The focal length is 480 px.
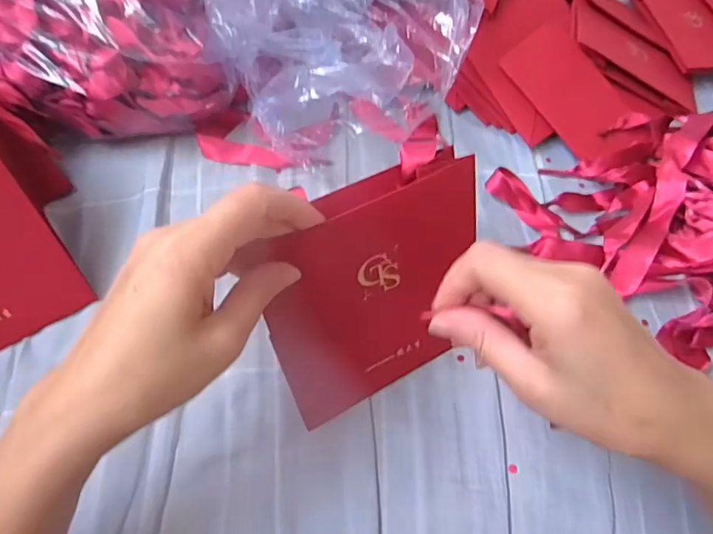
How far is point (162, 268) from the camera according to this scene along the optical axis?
7.35 inches

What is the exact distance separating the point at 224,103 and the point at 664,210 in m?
0.37

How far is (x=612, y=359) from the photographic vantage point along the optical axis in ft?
0.63

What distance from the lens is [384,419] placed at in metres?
0.32

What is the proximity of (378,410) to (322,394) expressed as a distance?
42 mm

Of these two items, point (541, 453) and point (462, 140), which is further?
point (462, 140)

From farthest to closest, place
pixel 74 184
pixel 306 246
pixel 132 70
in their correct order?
1. pixel 74 184
2. pixel 132 70
3. pixel 306 246

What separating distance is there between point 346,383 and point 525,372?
12.7cm

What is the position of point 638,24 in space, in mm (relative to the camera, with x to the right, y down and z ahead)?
(279, -240, 480)

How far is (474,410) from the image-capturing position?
1.056 ft

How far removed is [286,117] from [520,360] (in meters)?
0.28

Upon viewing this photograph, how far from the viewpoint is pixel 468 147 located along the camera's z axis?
446mm

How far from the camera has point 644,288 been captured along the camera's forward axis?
359 millimetres

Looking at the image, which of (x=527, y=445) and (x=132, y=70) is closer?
(x=527, y=445)

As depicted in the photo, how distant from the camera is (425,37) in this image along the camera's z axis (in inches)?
15.64

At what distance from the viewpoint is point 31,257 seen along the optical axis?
0.34m

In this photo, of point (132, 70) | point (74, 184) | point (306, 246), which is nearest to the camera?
point (306, 246)

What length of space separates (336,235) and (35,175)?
0.842 feet

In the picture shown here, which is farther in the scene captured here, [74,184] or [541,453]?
[74,184]

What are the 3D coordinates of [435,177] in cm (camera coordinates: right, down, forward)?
(4.4, -5.0, 26.9)

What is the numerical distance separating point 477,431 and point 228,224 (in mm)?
214

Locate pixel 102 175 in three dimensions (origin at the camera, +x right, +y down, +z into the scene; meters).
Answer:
(-0.218, -0.079, 0.417)

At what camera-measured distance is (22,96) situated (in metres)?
0.39
